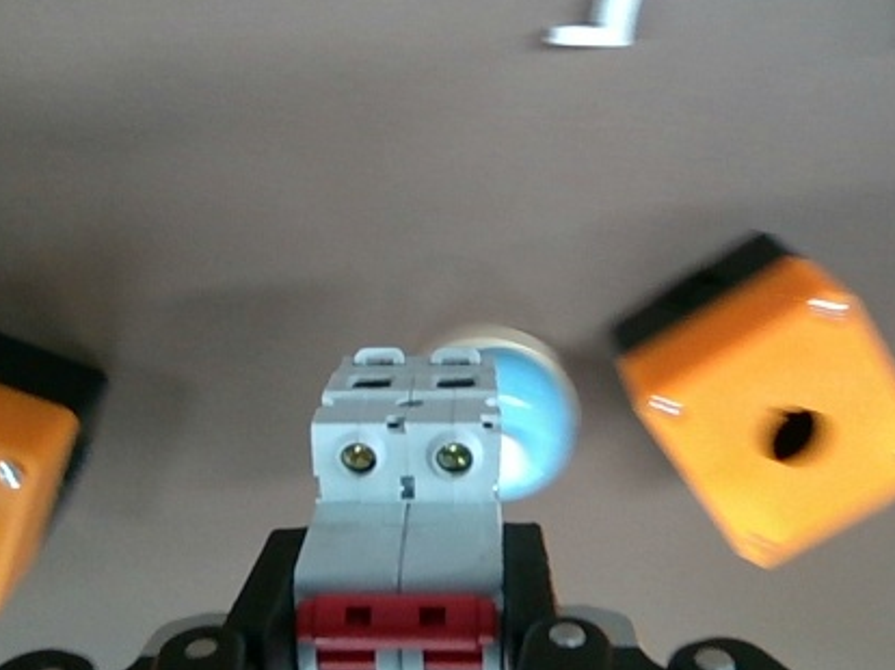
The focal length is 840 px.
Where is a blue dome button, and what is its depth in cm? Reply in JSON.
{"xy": [519, 403], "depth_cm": 29.4}
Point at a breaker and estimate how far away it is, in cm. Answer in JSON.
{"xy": [405, 573], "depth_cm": 13.5}
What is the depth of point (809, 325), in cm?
25.6
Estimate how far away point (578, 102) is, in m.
0.295
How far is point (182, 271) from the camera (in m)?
0.314
